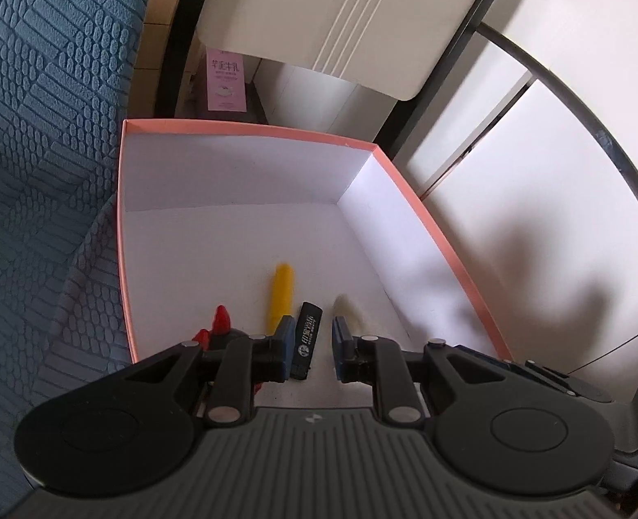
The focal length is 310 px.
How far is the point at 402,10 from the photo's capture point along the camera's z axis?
22.1 cm

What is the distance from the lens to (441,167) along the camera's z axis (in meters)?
0.43

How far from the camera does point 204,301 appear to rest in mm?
264

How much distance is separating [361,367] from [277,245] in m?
0.25

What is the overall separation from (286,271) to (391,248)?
0.13m

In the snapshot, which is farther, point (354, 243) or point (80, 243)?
point (354, 243)

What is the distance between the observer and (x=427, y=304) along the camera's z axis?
1.056 ft

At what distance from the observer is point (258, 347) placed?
10.0 centimetres

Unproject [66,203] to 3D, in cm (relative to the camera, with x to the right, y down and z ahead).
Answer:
(-28.2, -6.2, 24.9)

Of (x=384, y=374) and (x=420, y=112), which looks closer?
(x=384, y=374)

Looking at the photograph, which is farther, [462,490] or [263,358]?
[263,358]

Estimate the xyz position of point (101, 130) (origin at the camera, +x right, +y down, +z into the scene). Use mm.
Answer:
(-214, -126, 222)

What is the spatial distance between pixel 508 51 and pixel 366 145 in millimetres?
264

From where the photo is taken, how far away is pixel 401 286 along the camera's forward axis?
347mm

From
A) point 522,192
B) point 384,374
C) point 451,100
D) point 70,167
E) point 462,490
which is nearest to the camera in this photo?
point 462,490

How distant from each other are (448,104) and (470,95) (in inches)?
1.62

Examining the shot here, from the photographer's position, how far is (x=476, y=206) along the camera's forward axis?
1.280 feet

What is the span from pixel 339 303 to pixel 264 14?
299mm

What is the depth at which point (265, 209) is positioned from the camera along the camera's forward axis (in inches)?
14.17

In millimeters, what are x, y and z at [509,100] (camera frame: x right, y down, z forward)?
(260, -215, 312)

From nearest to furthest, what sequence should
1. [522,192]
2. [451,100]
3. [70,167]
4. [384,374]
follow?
[384,374] → [70,167] → [522,192] → [451,100]

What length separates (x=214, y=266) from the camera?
290 mm

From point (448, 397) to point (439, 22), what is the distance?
1.147 feet
